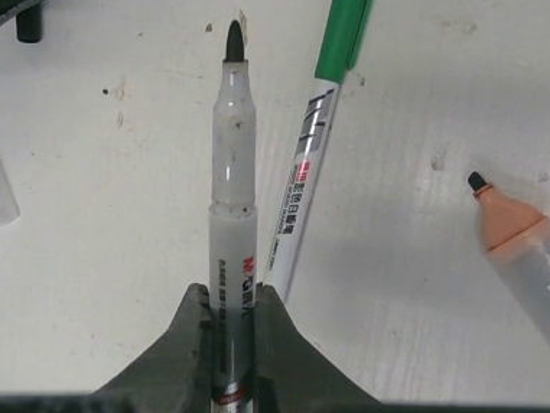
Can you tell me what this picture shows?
A dark gripper holds a white marker with a black tip above a marked white surface, where a green-capped pen and an orange-necked marker also lie.
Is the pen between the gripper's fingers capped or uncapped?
Uncapped
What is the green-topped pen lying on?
A scuffed white surface
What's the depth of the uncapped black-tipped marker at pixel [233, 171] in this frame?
approx. 4.2 inches
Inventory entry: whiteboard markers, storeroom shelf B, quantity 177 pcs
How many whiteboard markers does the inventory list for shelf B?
177 pcs
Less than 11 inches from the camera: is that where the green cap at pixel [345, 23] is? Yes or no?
yes
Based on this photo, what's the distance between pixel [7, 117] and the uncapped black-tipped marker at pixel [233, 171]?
approx. 9.1 inches
